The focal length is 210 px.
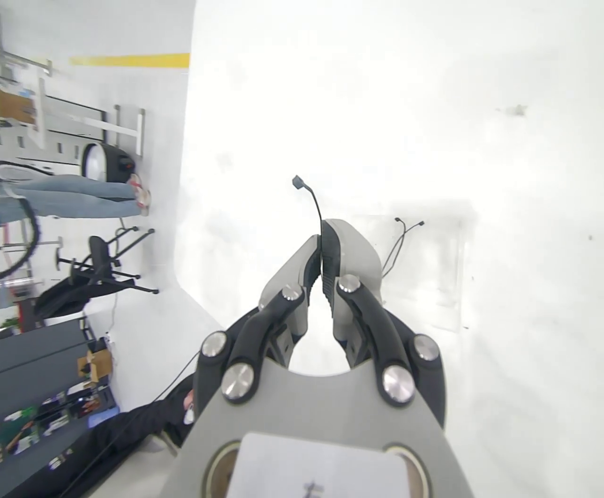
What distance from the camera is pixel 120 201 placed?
6.625ft

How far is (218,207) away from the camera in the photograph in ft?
1.24

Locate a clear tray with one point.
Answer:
[443,282]

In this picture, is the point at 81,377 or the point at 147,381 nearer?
the point at 147,381

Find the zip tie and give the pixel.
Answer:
(313,198)

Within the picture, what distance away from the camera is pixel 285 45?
0.27 meters

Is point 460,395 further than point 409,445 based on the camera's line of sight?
Yes

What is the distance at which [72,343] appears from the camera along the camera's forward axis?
3.38 meters

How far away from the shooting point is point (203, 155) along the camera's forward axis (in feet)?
1.28

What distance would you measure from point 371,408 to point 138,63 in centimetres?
303.5

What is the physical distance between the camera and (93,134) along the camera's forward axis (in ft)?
7.79

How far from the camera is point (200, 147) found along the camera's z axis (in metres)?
0.39

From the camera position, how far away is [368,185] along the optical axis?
0.23 meters

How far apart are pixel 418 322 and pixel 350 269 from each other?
164 mm

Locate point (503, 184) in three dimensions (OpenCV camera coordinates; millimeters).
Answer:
(147, -39, 168)

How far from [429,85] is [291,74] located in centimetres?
17.3

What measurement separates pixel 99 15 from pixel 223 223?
156.89 inches

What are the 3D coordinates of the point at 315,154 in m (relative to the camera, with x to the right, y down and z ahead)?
(-0.006, -0.098, 0.261)

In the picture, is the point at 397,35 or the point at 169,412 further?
the point at 169,412
